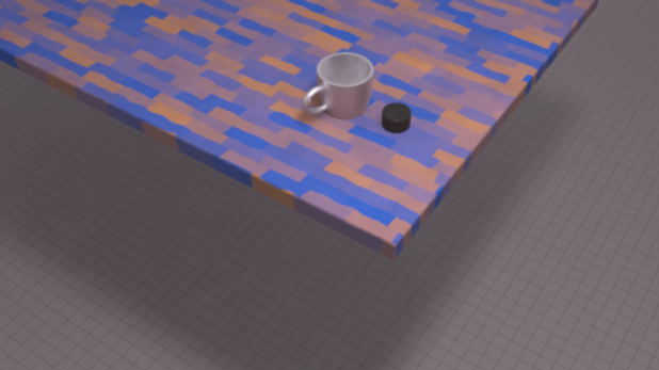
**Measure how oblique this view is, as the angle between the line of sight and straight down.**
45°

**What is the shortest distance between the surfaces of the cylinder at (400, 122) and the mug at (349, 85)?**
2.6 cm

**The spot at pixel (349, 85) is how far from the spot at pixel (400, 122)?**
8.9 cm

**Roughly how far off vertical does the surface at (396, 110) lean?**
90°

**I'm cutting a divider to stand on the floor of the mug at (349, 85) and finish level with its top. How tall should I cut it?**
6.1 cm

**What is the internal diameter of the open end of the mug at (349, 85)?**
7.2 cm

